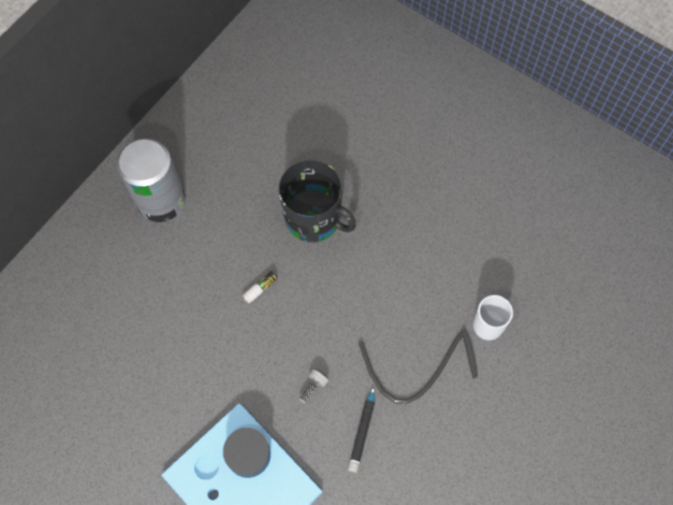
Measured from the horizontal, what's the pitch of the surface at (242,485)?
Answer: approx. 0 deg
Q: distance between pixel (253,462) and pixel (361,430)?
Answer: approx. 139 mm
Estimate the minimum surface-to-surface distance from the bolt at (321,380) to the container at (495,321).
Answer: approx. 202 mm
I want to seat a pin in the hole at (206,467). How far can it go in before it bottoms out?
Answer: approx. 10 mm
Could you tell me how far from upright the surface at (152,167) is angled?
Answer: approx. 90 deg
